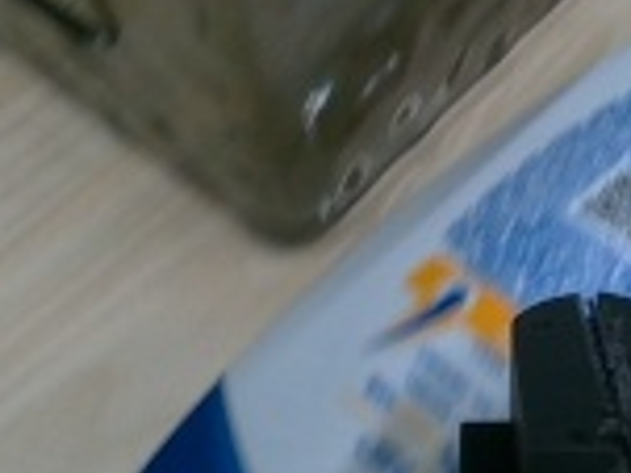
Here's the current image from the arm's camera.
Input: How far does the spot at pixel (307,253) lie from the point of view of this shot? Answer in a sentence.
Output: I'd estimate 18 cm.
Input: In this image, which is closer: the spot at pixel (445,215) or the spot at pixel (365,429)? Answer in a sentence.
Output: The spot at pixel (365,429) is nearer the lens.
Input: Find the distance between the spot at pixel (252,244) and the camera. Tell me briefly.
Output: Around 18 cm.
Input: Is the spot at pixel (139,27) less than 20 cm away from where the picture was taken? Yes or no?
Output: yes
